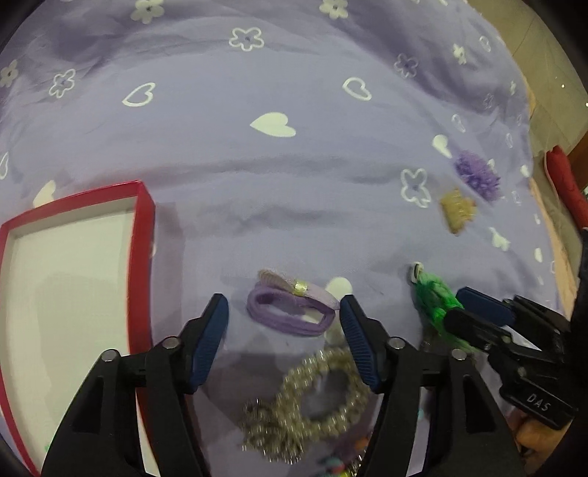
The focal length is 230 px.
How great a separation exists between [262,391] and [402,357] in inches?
3.28

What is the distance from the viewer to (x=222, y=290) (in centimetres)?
12.9

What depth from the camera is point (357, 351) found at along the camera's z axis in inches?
3.37

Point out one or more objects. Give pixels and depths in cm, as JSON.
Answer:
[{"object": "pearl scrunchie", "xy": [312, 400], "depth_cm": 11.0}, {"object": "red box", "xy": [142, 235], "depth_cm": 11.7}]

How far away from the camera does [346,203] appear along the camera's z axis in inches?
6.34

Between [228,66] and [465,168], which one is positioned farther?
[465,168]

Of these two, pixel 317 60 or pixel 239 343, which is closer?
pixel 239 343

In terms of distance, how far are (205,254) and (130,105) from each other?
17.2 centimetres

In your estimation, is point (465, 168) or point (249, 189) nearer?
point (249, 189)

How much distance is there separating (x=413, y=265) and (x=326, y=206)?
8.1 centimetres

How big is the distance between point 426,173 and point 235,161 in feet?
0.621

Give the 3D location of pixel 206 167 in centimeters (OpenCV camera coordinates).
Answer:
(-5.6, -5.4, 15.2)

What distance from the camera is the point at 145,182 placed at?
0.144m

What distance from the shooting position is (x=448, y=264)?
16.2 cm

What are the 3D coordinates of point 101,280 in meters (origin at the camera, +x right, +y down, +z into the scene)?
(-0.126, 0.027, 0.118)

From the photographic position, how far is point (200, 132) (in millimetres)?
159

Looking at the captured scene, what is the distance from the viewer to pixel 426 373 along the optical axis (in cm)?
6.1

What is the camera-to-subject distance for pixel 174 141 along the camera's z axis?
15.3 centimetres
